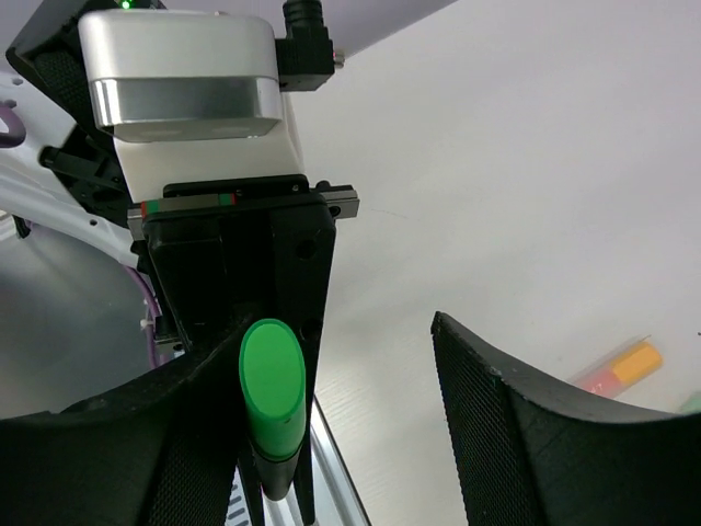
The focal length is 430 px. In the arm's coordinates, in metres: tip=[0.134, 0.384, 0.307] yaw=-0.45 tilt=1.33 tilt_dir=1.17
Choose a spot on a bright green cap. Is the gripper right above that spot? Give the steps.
Bright green cap: pixel (271, 358)
Going straight down, the gripper lands at: (409, 421)
Error right in the image ≈ -0.007 m
Error up in the image ≈ -0.023 m (measured parallel to the ground, though from here the point appears above the landing spot)
Image right, in the arm's axes = (cos(yaw), sin(yaw)) = (cos(-0.45), sin(-0.45)) = (0.900, -0.435)
Image up, in the arm's axes = (-sin(yaw), cos(yaw)) = (0.435, 0.900)
Move = error right × image right + error up × image up = -0.007 × (0.900, -0.435) + (-0.023) × (0.435, 0.900) = (-0.016, -0.018) m
Goal = tip + move = (0.134, 0.384) + (-0.016, -0.018) = (0.118, 0.366) m
Distance to move = √((-0.016)² + (-0.018)²) = 0.024 m
Lined up (within 0.02 m)? 0.024 ≥ 0.02, so no
